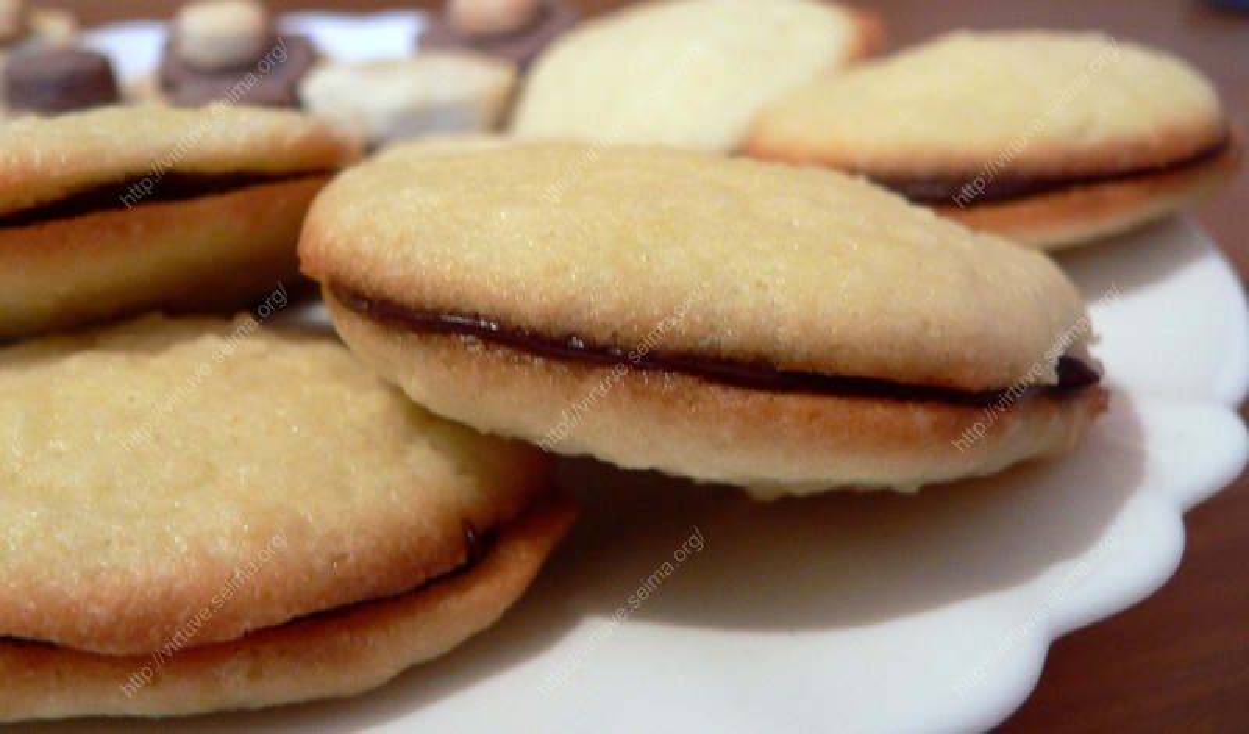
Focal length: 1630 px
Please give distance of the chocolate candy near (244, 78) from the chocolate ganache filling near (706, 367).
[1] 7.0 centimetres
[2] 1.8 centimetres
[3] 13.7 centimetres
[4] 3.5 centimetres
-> [3] 13.7 centimetres
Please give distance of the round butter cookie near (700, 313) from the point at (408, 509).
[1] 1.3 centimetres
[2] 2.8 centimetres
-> [2] 2.8 centimetres
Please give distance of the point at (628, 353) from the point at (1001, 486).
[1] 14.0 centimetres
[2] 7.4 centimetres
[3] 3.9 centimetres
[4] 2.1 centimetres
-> [3] 3.9 centimetres
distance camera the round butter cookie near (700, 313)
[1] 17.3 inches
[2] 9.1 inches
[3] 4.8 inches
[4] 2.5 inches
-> [3] 4.8 inches
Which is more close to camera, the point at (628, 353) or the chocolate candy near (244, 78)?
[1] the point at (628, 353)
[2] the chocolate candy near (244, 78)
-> [1] the point at (628, 353)
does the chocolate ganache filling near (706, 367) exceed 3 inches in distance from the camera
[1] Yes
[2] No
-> [1] Yes
